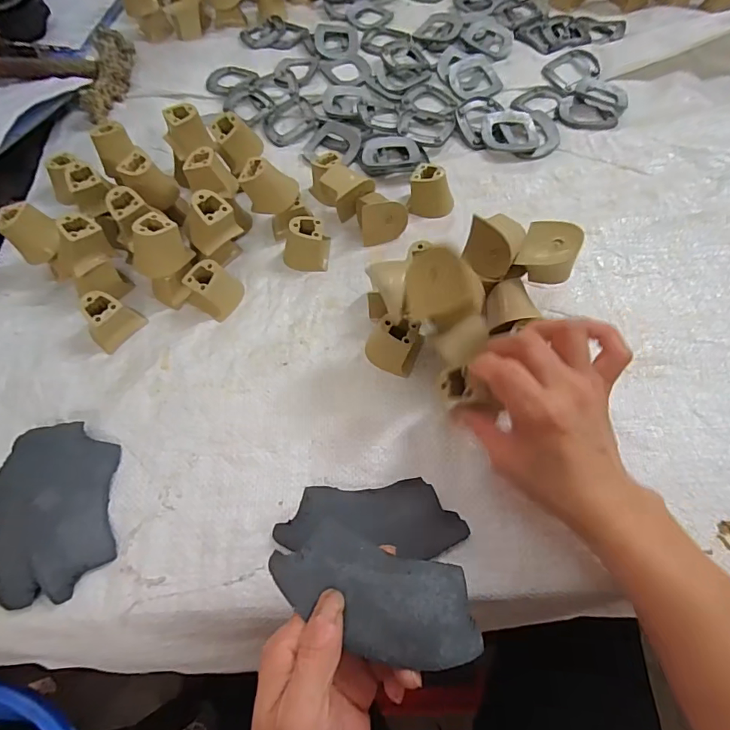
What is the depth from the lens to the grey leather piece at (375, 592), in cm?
23.8
